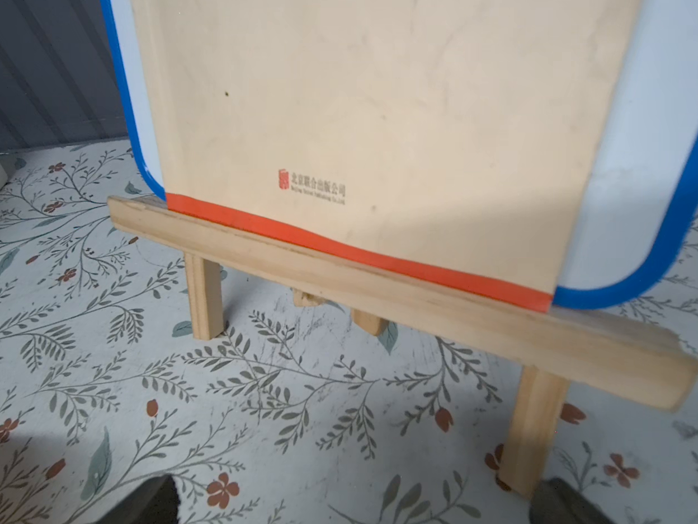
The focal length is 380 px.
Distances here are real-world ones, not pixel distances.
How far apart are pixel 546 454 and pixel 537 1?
0.450 ft

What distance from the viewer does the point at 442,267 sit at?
0.405 ft

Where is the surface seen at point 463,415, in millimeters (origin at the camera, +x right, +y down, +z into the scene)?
(56, 70, 178)

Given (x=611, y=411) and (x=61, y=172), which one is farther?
(x=61, y=172)

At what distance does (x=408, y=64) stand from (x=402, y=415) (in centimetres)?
14.4

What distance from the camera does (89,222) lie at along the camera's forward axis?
0.33 metres

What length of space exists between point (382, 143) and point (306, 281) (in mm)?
55

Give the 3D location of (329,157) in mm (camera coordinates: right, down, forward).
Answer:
(-7, -33, 131)

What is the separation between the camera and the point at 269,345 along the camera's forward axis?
222 mm

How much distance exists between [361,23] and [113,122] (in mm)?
438

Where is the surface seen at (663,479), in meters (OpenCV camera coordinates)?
(0.130, 0.084, 0.148)

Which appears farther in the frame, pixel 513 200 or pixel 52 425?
pixel 52 425

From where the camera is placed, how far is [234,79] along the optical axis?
138 mm

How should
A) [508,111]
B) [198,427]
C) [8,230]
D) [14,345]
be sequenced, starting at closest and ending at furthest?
[508,111] < [198,427] < [14,345] < [8,230]

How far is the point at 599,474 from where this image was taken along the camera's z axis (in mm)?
153

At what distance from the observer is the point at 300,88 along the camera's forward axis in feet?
0.42

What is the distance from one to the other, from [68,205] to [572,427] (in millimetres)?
425

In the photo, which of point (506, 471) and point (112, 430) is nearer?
point (506, 471)

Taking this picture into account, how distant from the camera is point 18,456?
19.8cm

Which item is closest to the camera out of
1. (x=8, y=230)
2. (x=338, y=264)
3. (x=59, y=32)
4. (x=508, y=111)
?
(x=508, y=111)

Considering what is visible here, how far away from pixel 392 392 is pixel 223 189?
0.12 m

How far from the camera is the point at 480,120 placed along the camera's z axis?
105 mm

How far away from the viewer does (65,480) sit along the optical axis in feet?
0.61
